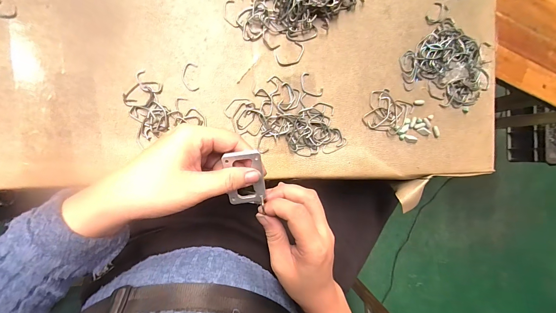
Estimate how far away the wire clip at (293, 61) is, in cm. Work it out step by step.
Endpoints: (277, 62), (304, 47)
True size ≈ 3.7 cm
Size in the image = √((304 − 277)² + (62 − 47)²) = 31 px
Focal length ≈ 270 px
Distance = focal length × true size ÷ size in the image = 270 × 3.7 ÷ 31 = 32.2 cm
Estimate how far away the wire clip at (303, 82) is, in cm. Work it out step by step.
Endpoints: (301, 75), (320, 96)
True size ≈ 3.5 cm
Size in the image = √((320 − 301)² + (96 − 75)²) = 28 px
Distance = focal length × true size ÷ size in the image = 270 × 3.5 ÷ 28 = 33.8 cm
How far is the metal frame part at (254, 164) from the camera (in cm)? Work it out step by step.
Endpoints: (244, 150), (243, 203)
True size ≈ 4.7 cm
Size in the image = √((244 − 243)² + (203 − 150)²) = 53 px
Distance = focal length × true size ÷ size in the image = 270 × 4.7 ÷ 53 = 23.9 cm
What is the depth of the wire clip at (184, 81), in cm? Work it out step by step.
Endpoints: (189, 62), (191, 91)
True size ≈ 3.2 cm
Size in the image = √((191 − 189)² + (91 − 62)²) = 29 px
Distance = focal length × true size ÷ size in the image = 270 × 3.2 ÷ 29 = 29.8 cm
